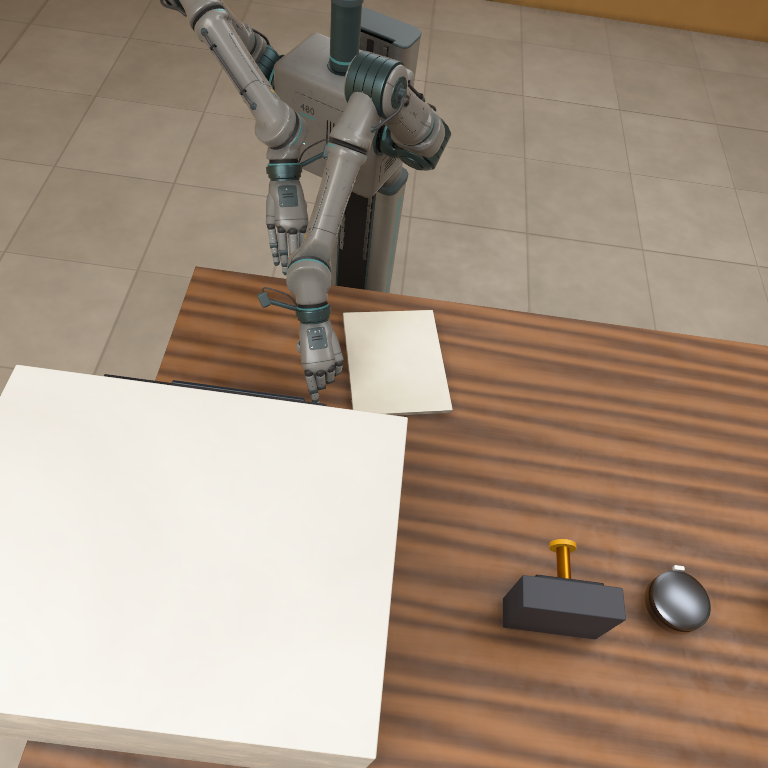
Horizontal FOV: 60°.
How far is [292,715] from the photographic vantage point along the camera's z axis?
0.677 metres

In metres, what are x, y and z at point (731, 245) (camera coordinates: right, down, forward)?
(1.515, -0.604, 2.902)

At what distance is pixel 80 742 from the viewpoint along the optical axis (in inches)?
35.10

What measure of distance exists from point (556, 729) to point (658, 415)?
0.662 m

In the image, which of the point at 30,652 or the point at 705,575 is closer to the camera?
the point at 30,652

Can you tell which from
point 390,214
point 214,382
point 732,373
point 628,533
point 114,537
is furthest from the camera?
point 390,214

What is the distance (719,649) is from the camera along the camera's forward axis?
1133mm

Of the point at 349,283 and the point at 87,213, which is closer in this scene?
the point at 349,283

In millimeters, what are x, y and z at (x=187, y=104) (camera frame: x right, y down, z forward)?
(-911, -1296, 3087)

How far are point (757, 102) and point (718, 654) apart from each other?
3.424 metres

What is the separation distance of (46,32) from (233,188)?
57.78 inches

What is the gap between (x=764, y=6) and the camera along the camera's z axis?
147.80 inches

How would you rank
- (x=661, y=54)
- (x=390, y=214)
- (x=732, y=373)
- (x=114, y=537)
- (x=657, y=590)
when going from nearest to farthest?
(x=114, y=537), (x=657, y=590), (x=732, y=373), (x=390, y=214), (x=661, y=54)

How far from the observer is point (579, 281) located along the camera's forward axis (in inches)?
106.12

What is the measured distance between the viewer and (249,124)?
3.049 metres

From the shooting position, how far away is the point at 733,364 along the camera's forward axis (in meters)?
1.485

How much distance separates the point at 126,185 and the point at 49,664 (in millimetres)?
2461

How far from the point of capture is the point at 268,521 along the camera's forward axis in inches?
31.00

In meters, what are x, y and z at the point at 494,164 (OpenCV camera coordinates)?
(0.507, -1.008, 3.056)

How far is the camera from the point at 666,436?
136.2 centimetres

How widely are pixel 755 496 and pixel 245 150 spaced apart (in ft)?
8.083

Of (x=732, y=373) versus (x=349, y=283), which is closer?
(x=732, y=373)

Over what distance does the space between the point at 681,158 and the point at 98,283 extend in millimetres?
2700
